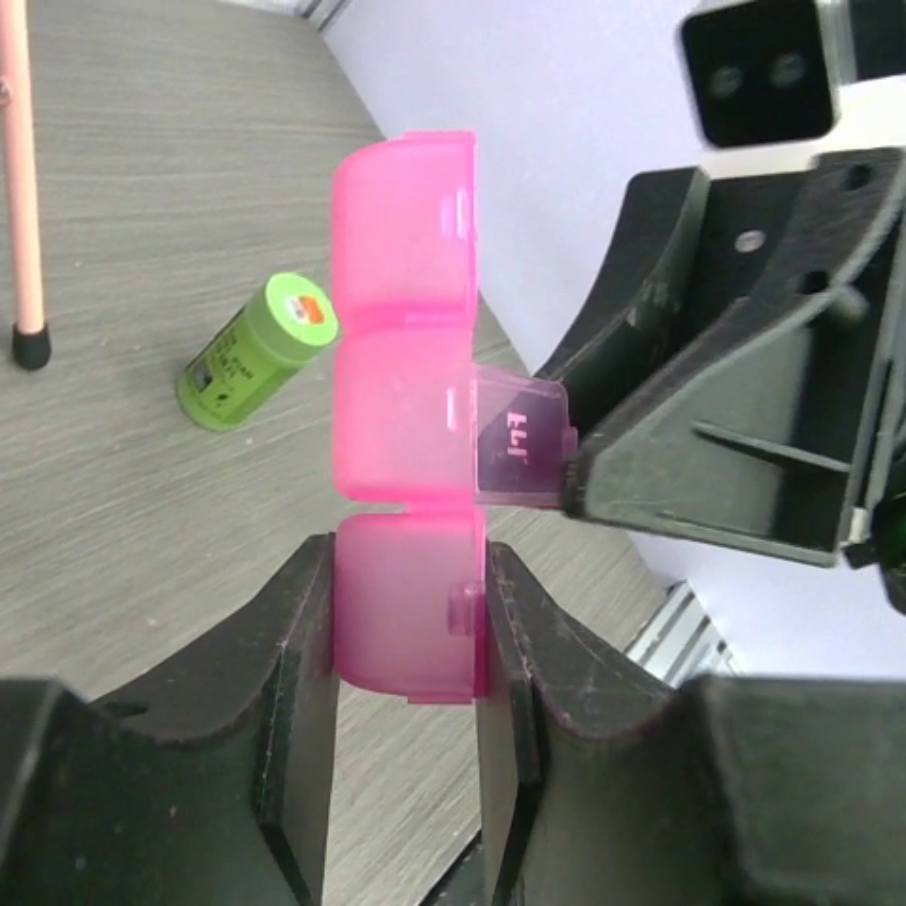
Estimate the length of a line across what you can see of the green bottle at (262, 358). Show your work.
True size ≈ 4.8 cm
Edges: (226, 323), (285, 381)
Size in the image = sqrt((285 - 226)^2 + (381 - 323)^2) = 83 px
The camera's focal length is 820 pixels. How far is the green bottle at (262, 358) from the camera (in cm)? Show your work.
Distance from the camera = focal length * true size / size in the image = 820 * 4.8 / 83 = 47.4 cm
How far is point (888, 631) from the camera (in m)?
0.748
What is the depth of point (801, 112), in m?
0.227
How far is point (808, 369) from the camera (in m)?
0.196
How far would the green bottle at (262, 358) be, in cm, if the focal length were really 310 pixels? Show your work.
Distance from the camera = focal length * true size / size in the image = 310 * 4.8 / 83 = 17.9 cm
